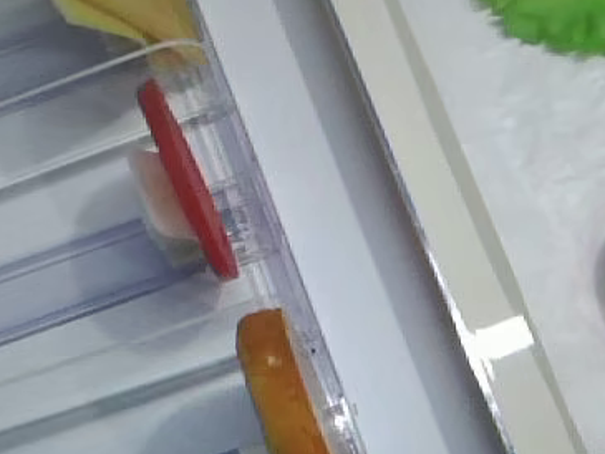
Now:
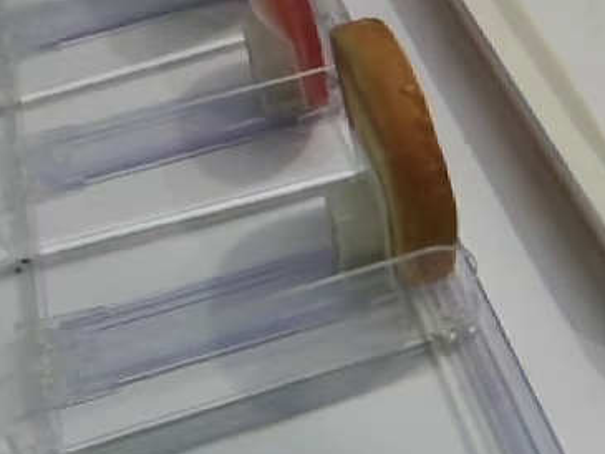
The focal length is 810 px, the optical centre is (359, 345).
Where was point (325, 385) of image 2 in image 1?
out of view
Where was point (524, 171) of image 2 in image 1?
[446, 343]
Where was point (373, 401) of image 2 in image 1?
out of view
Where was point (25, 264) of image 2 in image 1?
out of view
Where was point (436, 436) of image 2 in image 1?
out of view
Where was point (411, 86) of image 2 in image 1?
out of view
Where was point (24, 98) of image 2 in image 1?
out of view
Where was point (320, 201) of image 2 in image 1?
[235, 379]
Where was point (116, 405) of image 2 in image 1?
out of view
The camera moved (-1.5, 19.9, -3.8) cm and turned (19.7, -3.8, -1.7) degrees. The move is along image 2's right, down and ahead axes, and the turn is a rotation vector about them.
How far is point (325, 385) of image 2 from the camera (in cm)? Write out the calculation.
Same point in image 1: out of view, so can't triangulate
Depth ~ 31.9 cm
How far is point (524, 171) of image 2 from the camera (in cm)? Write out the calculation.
Same point in image 1: (446, 343)
Lens distortion: small
With the camera's turn undone = (446, 343) rotated by (-19.7, 3.8, 1.7) degrees = (504, 638)
Disparity in y = 638 - 171 = 467 px
Pixels from centre = 638 - 345 = 293 px
Depth = (focal length * move down - pixels from centre * move ahead) / disparity = (810 * 19.9 - 293 * (-3.8)) / 467 = (16119 - (-1113.4)) / 467 = 17232.4 / 467 = 36.9 cm
